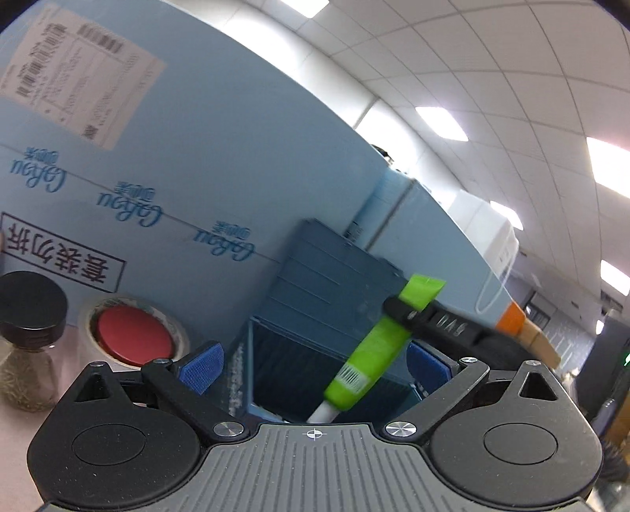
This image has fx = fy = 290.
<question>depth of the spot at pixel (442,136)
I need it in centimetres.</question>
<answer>Somewhere near 358.3 cm.</answer>
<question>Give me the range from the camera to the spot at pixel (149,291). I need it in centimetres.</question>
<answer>Roughly 22.6 cm from the viewpoint.</answer>
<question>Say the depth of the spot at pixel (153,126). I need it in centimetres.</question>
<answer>It's 16.3 cm away.</answer>
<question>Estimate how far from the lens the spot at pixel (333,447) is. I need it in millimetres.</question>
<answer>56 mm or so.</answer>
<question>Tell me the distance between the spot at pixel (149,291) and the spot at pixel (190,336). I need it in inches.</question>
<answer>That's roughly 2.6 in.</answer>
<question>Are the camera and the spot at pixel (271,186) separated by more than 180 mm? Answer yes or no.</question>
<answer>Yes.</answer>
